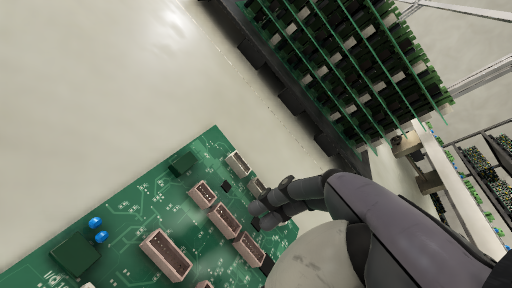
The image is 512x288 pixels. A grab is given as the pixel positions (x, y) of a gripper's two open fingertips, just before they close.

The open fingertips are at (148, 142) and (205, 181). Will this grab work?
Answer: No

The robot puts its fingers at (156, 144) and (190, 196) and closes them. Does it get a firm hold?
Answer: No

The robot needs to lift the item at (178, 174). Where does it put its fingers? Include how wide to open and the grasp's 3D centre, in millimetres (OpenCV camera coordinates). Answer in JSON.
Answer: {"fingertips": [[162, 193], [197, 143]], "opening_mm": 53, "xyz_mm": [-53, 15, 166]}

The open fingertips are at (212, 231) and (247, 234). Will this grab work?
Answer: No

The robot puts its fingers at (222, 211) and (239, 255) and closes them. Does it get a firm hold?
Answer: No

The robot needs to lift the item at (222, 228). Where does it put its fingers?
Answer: [[213, 244], [236, 210]]

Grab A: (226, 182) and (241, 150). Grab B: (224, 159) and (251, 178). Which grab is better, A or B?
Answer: A

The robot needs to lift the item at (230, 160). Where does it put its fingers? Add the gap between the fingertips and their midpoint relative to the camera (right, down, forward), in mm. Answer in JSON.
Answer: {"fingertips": [[226, 176], [243, 156]], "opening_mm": 33, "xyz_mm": [-18, 19, 205]}

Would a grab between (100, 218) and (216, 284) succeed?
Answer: No

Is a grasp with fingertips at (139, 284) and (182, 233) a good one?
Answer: Yes

